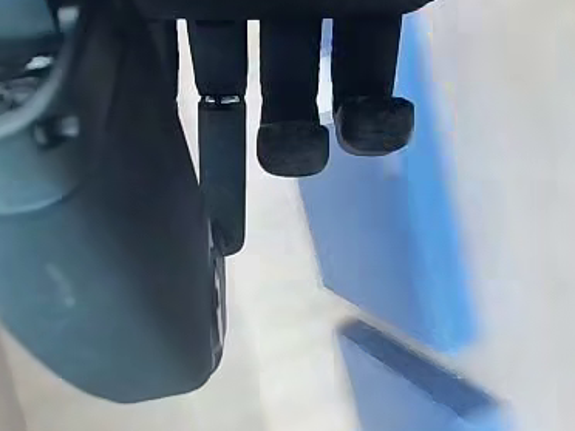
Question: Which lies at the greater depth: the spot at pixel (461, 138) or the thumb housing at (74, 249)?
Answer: The spot at pixel (461, 138).

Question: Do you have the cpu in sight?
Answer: No.

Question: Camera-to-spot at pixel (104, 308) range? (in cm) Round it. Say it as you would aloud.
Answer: Seven centimetres.

